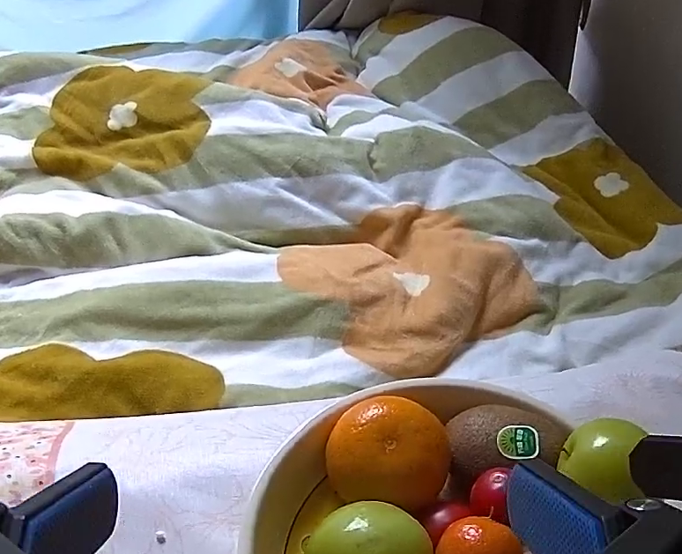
Query: How far away does the spot at pixel x=24, y=84 sit from the point where this was shot, in centimetres?
Result: 93.3 centimeters
Query: How far from the camera would you say the spot at pixel x=439, y=311 is, in centimetres?
Result: 68.2 centimeters
Query: depth from camera for the spot at pixel x=552, y=193
Give it in centimetres.
Result: 88.1 centimeters
Query: Could you estimate how far the spot at pixel x=409, y=149 is from the camera, in centimetres?
Result: 85.5 centimeters
Query: Estimate the distance that separates the spot at pixel x=24, y=84 and the spot at pixel x=294, y=247. Give it in centimetres.
Result: 55.6 centimeters
Query: Can you tell me whether the spot at pixel x=441, y=387 or the spot at pixel x=294, y=247 is closer to the camera?
Result: the spot at pixel x=441, y=387
